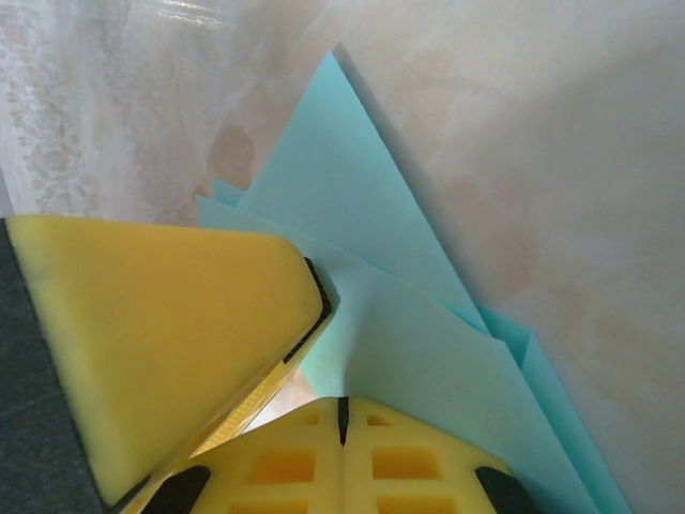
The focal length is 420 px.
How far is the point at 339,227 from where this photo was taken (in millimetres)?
85

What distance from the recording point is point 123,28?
14.3cm

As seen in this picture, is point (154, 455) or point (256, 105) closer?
point (154, 455)

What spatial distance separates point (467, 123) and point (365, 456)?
0.173 ft

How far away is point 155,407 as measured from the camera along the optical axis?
47 millimetres

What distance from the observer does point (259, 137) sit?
99mm

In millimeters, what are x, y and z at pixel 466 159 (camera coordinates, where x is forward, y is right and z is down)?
(62, 18, -15)

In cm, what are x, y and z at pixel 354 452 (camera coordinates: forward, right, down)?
(6.7, 0.2, 3.0)

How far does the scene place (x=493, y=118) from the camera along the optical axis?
0.189 ft

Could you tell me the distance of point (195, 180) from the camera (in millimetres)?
128

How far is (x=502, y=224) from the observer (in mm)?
60

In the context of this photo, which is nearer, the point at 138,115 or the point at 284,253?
the point at 284,253

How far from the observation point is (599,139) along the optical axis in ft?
0.16

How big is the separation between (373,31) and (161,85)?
90mm

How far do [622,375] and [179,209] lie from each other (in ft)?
0.43

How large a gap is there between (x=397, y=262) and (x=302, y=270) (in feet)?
0.06

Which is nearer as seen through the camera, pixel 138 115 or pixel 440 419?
pixel 440 419

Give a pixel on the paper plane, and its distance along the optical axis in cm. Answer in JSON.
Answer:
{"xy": [396, 321], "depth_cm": 7.8}
